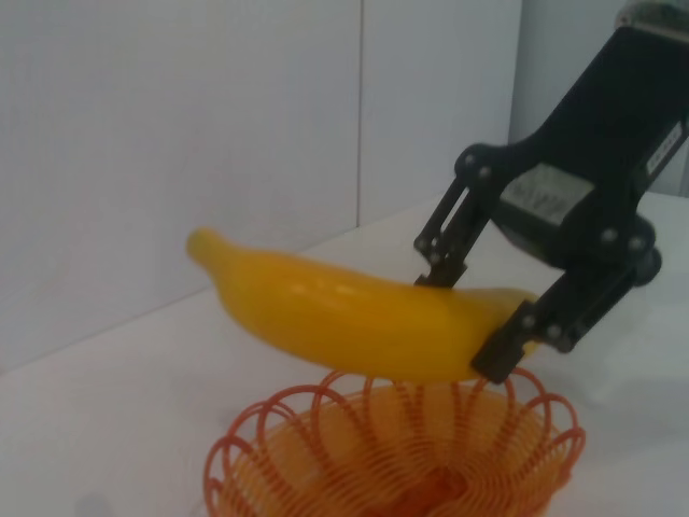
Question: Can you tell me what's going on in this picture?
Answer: A black robotic gripper is holding a yellow banana above a woven basket on a white surface, with pale panels behind.

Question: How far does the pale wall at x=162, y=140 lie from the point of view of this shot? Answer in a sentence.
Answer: I'd estimate 46.2 cm.

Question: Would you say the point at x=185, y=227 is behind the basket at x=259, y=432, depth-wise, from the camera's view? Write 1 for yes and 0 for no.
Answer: 1

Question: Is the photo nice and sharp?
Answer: No, it looks rather soft and slightly blurry.

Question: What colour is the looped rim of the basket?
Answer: The looped rim is reddish-orange.

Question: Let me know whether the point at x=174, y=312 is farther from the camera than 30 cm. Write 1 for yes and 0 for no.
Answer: 1

